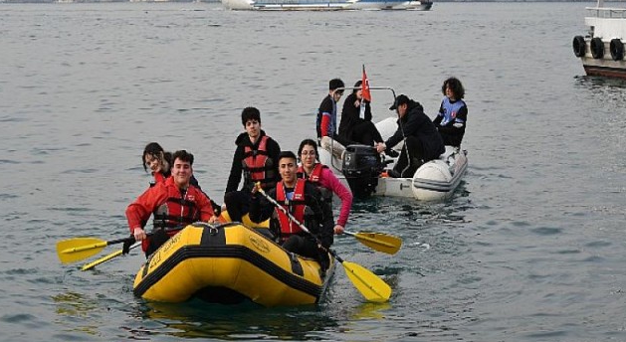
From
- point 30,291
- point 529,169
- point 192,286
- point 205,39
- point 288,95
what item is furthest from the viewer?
point 205,39

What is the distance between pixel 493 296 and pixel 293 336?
8.97ft

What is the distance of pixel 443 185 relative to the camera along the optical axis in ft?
56.6

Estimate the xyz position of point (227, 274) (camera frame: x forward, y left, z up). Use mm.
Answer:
(10469, 772, -938)

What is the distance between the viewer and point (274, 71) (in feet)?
171

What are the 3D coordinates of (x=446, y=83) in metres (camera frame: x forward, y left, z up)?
(18.78, -2.16, 1.43)

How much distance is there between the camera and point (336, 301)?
12.1 meters

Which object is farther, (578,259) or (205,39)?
(205,39)

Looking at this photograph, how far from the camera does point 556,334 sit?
11210 mm

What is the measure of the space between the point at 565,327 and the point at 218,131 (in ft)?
60.8

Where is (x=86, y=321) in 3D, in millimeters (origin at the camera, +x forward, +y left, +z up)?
(11517, 2252, -1497)

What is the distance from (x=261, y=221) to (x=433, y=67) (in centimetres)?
4193

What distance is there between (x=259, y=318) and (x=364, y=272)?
1.41m

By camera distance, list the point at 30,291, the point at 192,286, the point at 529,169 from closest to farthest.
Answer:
the point at 192,286, the point at 30,291, the point at 529,169

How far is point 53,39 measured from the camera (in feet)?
261

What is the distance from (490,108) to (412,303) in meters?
23.0

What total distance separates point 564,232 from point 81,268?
6.65 m

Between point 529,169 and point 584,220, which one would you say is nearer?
point 584,220

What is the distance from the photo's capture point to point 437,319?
11.6 metres

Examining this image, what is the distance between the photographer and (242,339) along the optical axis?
423 inches

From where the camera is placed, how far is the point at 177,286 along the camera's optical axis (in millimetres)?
10821

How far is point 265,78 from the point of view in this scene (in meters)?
48.2

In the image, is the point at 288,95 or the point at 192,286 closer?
the point at 192,286
